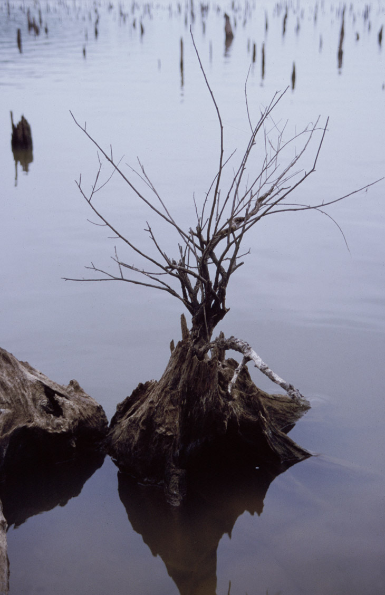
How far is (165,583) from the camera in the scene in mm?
3529

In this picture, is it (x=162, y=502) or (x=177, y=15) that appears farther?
(x=177, y=15)

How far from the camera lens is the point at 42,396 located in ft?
14.0

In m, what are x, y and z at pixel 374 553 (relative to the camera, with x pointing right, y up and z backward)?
(1.15, -1.62, -3.70)

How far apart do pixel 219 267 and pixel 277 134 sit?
11153 millimetres

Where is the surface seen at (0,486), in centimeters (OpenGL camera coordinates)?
(-138, -135, -421)

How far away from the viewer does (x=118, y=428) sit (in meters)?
4.51

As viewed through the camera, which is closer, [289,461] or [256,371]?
[289,461]

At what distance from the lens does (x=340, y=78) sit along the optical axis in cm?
2422

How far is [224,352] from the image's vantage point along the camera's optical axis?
14.7ft

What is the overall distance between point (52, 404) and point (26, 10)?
64321mm

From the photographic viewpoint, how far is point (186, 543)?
3816 millimetres

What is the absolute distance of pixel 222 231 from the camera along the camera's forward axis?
4.11 meters

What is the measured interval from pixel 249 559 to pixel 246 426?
964 mm

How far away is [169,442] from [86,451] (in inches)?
33.4

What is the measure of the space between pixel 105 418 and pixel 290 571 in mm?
1787

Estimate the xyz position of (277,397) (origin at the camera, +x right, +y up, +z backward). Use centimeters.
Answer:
(74, -87, -511)

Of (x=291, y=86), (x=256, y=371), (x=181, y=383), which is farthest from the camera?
(x=291, y=86)

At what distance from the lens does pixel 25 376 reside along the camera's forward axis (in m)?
4.28

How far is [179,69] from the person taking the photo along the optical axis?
2831cm

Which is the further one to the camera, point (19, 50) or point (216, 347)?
point (19, 50)

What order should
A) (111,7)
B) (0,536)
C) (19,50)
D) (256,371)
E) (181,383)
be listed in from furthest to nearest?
(111,7)
(19,50)
(256,371)
(181,383)
(0,536)

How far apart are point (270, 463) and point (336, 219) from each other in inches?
246
